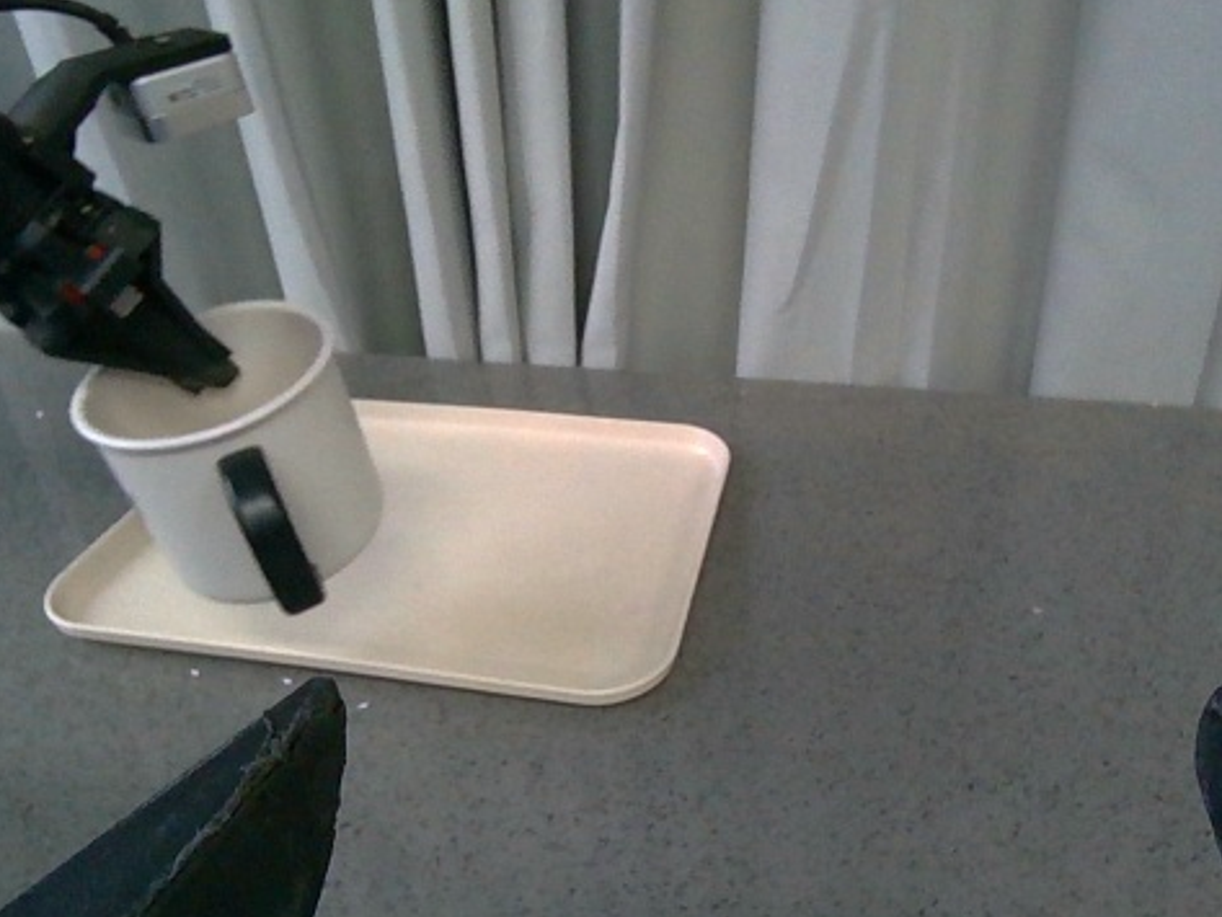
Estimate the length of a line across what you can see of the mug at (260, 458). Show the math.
Actual size ≈ 8.9 cm
Opposite edges: (142, 519), (351, 412)
Apparent size = √((351 - 142)² + (519 - 412)²) = 235 px
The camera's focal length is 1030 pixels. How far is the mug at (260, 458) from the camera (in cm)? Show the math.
Depth = focal length × actual size / apparent size = 1030 × 8.9 / 235 = 39.0 cm
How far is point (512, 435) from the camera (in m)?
0.624
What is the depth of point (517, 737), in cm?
41.8
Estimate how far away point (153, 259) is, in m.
0.370
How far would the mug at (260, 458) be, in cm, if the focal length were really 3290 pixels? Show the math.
Depth = focal length × actual size / apparent size = 3290 × 8.9 / 235 = 124.6 cm
